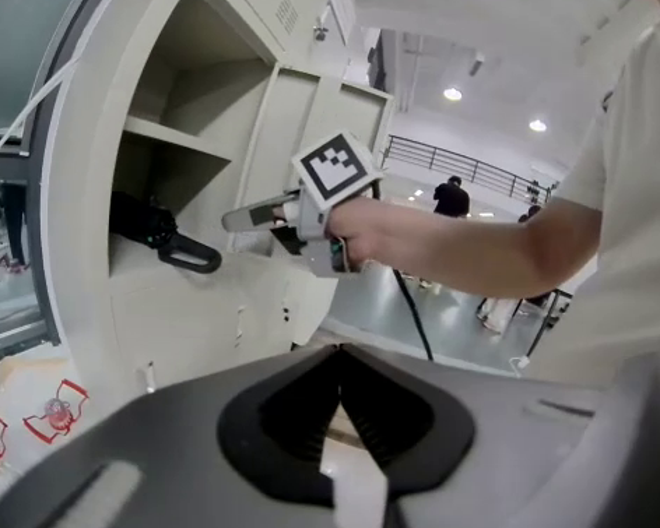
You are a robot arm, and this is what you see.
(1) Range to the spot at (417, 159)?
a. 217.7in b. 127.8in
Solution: a.
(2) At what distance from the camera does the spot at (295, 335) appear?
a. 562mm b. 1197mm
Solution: b.
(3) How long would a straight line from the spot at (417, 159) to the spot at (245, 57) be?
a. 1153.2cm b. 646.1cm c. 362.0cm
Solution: b.
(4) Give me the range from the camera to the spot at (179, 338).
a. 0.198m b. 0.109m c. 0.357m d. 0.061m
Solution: c.
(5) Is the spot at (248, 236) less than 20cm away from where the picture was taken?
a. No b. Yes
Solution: a.
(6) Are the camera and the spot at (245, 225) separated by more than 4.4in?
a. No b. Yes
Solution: b.
